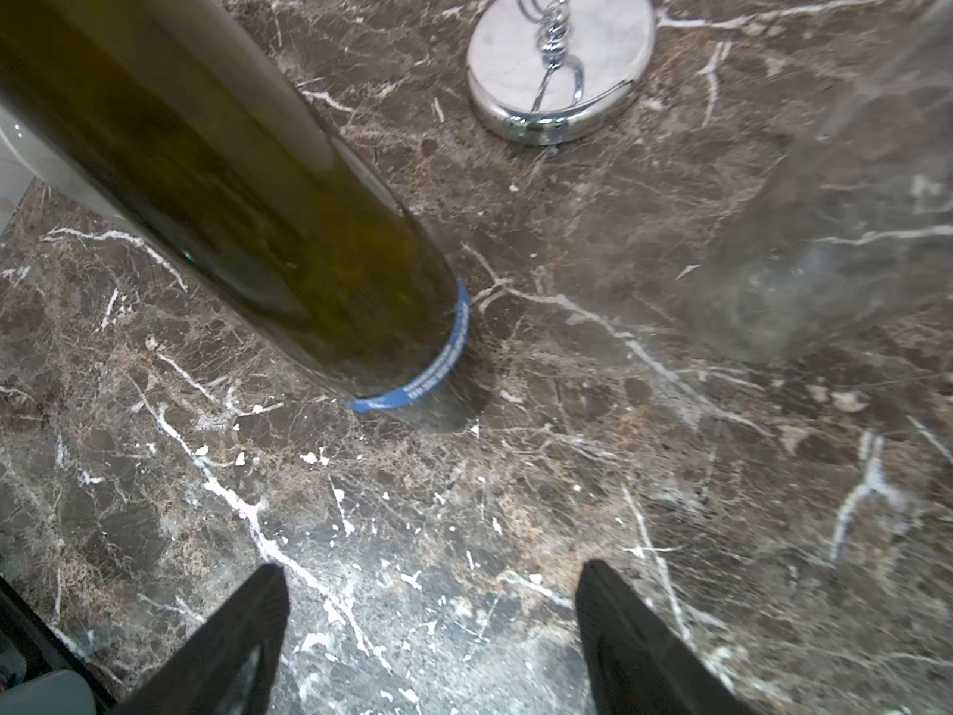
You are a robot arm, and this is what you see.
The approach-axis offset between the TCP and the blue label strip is 80 millimetres.
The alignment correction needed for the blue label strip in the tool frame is 4 millimetres left and 5 millimetres up.
